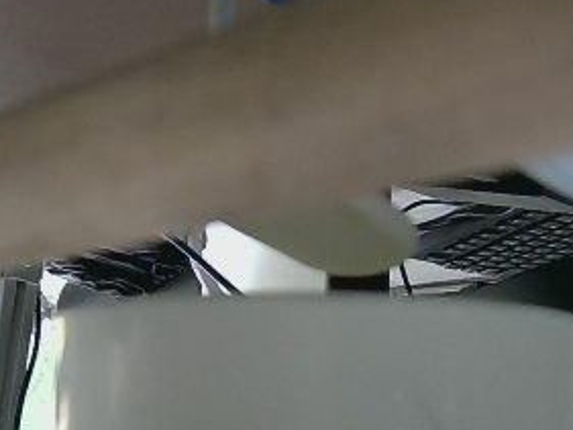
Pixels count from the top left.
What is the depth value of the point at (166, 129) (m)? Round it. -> around 0.06 meters
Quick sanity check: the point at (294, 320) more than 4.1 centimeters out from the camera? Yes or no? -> yes
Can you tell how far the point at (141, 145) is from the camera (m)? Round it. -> around 0.06 meters
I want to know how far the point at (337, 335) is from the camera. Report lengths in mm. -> around 84 millimeters
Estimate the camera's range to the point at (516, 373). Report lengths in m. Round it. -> around 0.10 meters
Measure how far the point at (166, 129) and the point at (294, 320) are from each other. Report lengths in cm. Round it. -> around 3 centimeters
